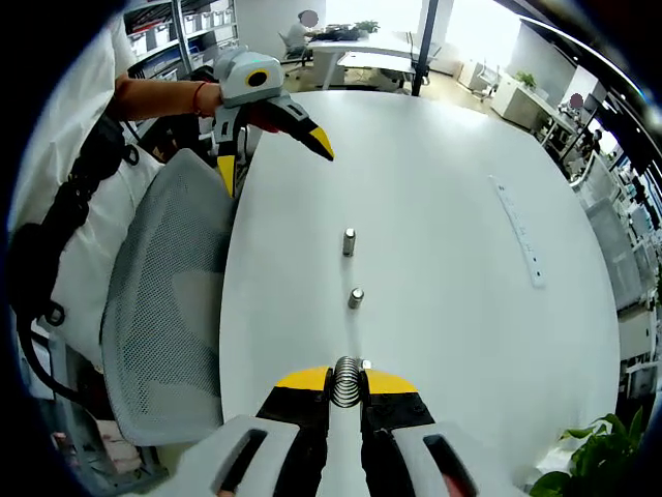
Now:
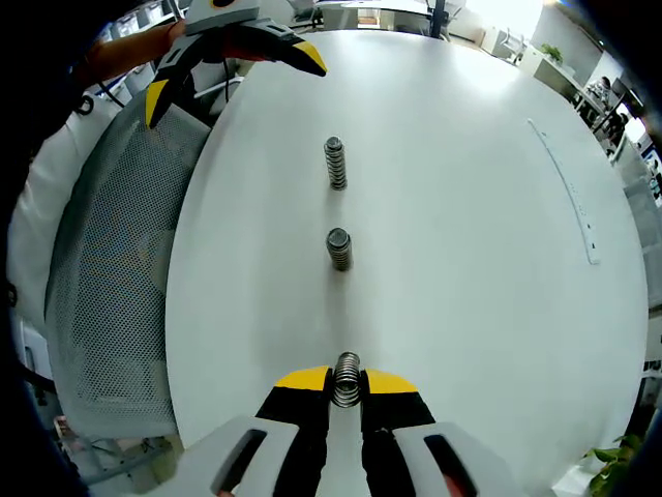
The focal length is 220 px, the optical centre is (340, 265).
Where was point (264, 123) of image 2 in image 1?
[288, 198]
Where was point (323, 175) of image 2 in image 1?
[337, 247]
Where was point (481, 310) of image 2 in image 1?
[441, 329]
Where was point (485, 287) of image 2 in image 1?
[443, 315]
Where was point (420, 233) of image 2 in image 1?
[400, 285]
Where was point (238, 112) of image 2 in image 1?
[263, 181]
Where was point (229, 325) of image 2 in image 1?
[279, 348]
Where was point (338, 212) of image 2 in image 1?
[349, 273]
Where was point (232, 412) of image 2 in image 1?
hidden
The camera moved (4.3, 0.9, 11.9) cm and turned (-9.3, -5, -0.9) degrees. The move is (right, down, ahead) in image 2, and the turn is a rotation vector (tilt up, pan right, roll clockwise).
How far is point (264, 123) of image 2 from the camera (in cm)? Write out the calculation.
Same point in image 1: (288, 198)
Lens distortion: too large to triangulate
Estimated depth ≈ 23.8 cm
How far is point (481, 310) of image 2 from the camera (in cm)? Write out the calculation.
Same point in image 1: (441, 329)
Lens distortion: too large to triangulate
Estimated depth ≈ 16.8 cm
